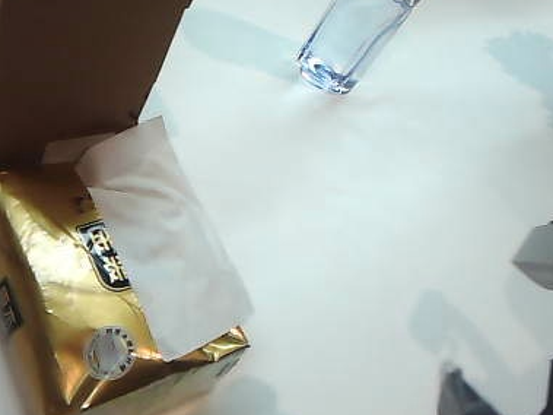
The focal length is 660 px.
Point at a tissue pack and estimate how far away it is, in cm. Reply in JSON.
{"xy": [91, 370], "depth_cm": 29.7}
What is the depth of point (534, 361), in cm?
49.6
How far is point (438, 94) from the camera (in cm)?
69.1
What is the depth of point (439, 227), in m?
0.552
